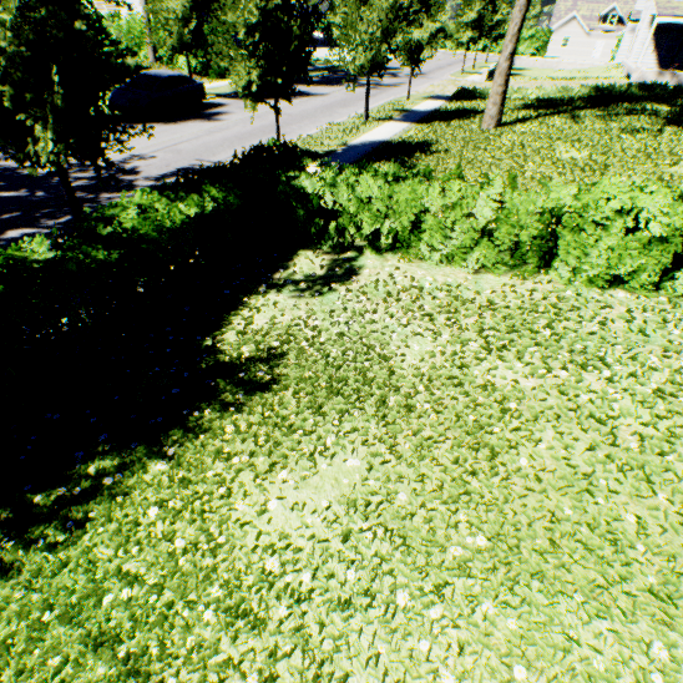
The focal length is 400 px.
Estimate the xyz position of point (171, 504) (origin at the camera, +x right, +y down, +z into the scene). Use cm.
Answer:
(-167, 159, 402)

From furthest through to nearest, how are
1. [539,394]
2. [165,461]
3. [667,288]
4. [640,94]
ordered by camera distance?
1. [640,94]
2. [667,288]
3. [539,394]
4. [165,461]

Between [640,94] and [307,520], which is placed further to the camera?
[640,94]

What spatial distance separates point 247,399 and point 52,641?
8.81 ft

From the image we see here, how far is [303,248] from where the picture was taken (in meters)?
8.71

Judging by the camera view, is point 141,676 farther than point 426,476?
No

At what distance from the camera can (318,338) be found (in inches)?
235

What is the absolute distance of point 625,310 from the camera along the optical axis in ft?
19.7

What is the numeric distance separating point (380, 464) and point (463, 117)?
69.8ft

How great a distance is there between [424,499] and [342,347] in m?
2.56

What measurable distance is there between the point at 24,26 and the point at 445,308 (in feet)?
23.7

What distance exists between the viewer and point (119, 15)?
98.4 ft

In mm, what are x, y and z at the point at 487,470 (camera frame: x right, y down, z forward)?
(1486, 1297, 4056)

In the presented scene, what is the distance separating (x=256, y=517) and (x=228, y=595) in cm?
67

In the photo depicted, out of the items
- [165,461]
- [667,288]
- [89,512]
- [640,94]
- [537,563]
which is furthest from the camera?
[640,94]

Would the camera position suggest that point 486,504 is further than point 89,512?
No

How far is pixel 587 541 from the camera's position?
11.2 feet

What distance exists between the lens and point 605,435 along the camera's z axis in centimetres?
427

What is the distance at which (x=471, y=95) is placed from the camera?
24.8 metres

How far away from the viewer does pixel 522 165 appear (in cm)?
1258

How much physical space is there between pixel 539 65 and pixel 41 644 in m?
59.8

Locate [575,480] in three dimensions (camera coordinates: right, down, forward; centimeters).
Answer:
(230, 136, 392)

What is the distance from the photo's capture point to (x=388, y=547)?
11.6 feet
